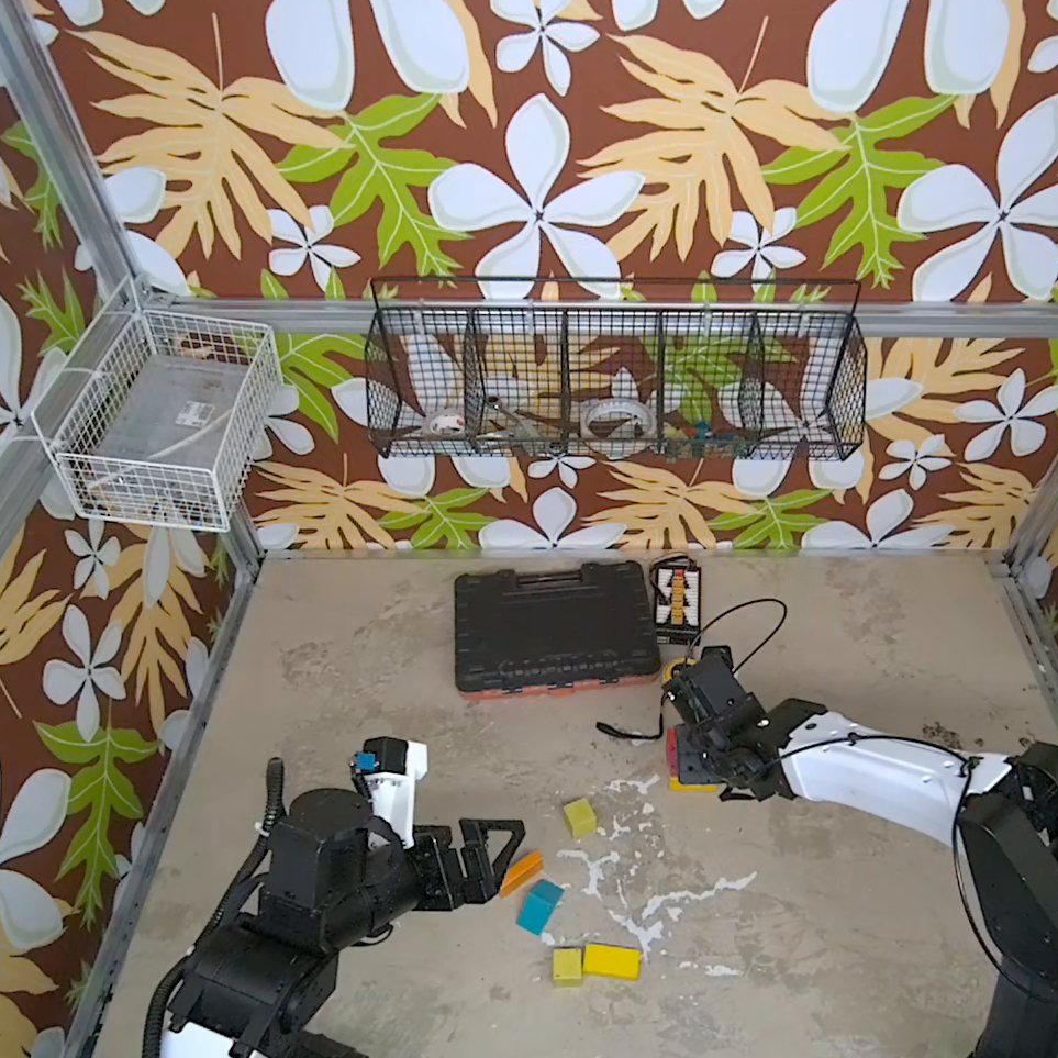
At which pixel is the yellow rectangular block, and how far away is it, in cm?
(620, 962), 84.4 cm
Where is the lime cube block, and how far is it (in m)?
(581, 814), 0.932 m
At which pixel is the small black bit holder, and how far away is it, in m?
(676, 581), 1.176 m
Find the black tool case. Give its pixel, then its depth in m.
(587, 627), 1.101 m
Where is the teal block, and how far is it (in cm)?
(542, 898), 87.3 cm
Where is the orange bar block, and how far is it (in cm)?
(524, 870), 89.1 cm
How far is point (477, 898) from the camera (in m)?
0.654
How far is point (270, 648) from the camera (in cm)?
112.1
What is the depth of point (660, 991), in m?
0.839
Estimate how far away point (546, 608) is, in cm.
111.8
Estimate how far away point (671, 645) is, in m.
1.122
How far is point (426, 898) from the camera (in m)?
0.661
